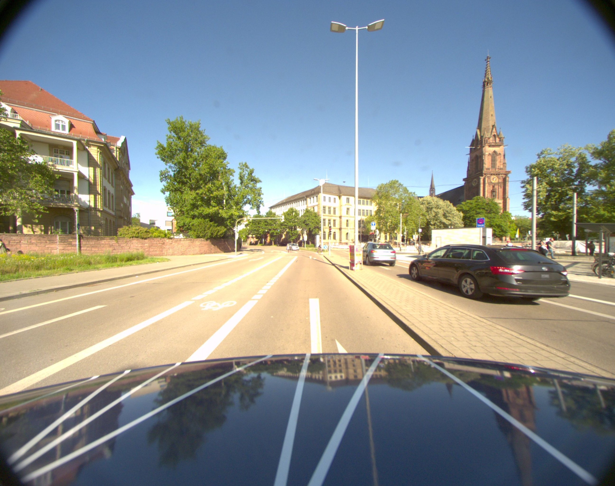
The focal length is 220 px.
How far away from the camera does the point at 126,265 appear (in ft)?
49.5

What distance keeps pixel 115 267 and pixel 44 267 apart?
2.92 meters

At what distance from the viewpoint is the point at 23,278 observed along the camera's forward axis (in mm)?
9731

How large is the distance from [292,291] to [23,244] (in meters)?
25.6

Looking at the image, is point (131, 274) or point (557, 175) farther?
point (557, 175)

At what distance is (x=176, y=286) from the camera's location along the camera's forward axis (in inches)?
357

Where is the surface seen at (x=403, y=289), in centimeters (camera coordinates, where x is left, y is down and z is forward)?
(-302, 142, 687)

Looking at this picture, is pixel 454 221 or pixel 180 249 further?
pixel 454 221

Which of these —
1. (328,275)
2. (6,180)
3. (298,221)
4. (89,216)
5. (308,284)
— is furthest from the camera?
(298,221)

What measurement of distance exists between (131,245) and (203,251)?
8738 mm

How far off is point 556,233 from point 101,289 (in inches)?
2593

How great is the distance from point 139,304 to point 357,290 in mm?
6680

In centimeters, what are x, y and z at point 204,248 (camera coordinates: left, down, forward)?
(1489, 49, 3082)

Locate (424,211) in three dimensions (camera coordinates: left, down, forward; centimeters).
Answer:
(-3351, -984, 6245)

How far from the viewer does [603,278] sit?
9857 millimetres

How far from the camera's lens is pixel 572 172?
43.2 metres

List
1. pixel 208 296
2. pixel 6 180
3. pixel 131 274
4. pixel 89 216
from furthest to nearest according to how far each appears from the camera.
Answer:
pixel 89 216 > pixel 6 180 > pixel 131 274 > pixel 208 296

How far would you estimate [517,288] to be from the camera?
14.9ft

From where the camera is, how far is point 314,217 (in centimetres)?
6801

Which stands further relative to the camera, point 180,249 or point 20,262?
point 180,249

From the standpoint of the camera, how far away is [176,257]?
80.9 feet

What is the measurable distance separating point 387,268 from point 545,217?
162 feet

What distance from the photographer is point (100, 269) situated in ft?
42.7
